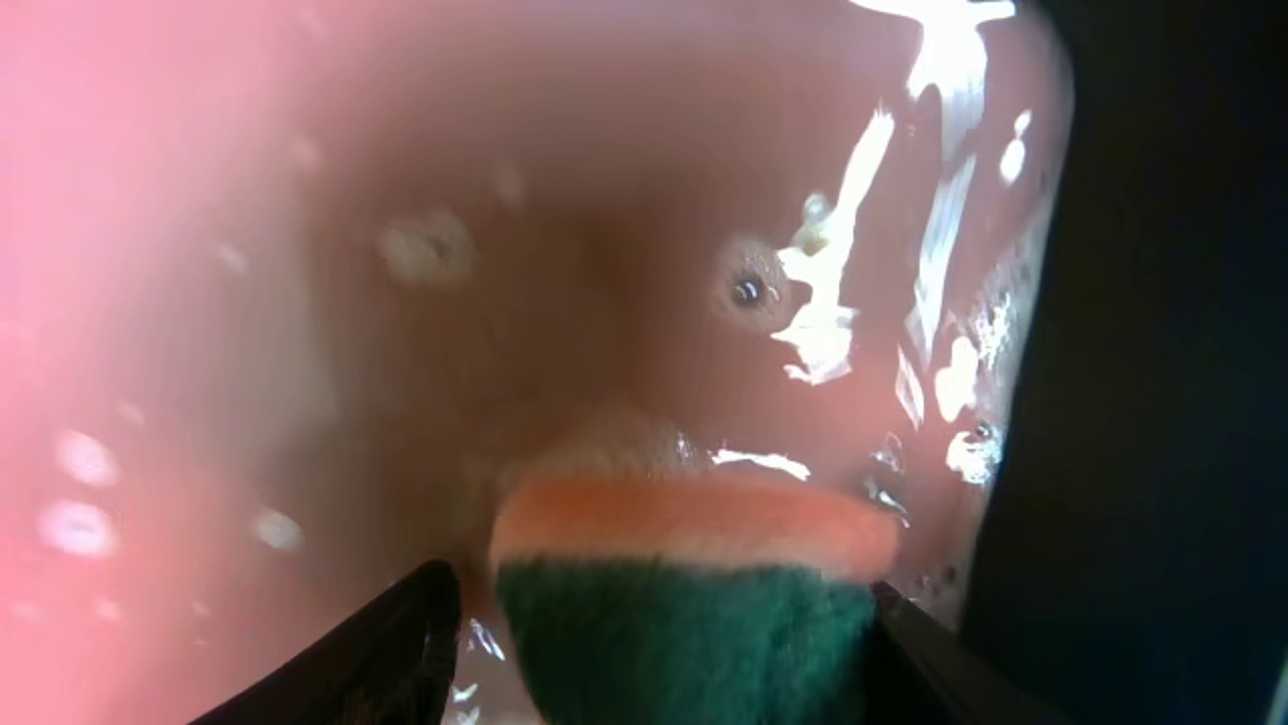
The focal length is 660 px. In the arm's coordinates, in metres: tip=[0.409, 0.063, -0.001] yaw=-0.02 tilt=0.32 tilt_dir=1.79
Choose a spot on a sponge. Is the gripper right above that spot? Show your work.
Sponge: at (695, 528)
Going straight down, the gripper lands at: (639, 596)
Gap right in the image ≈ 0.008 m
Gap up in the image ≈ 0.017 m
Image right, in the arm's axes = (cos(yaw), sin(yaw)) = (cos(-0.02), sin(-0.02)) = (1.000, -0.020)
Image up, in the arm's axes = (-sin(yaw), cos(yaw)) = (0.020, 1.000)
Move = gap right × image right + gap up × image up = 0.008 × (1.000, -0.020) + 0.017 × (0.020, 1.000) = (0.008, 0.017) m
New position = tip + move = (0.409, 0.063) + (0.008, 0.017) = (0.417, 0.080) m
Distance to move = √(0.008² + 0.017²) = 0.019 m
Lined up (within 0.02 m)? 0.019 < 0.02, so yes
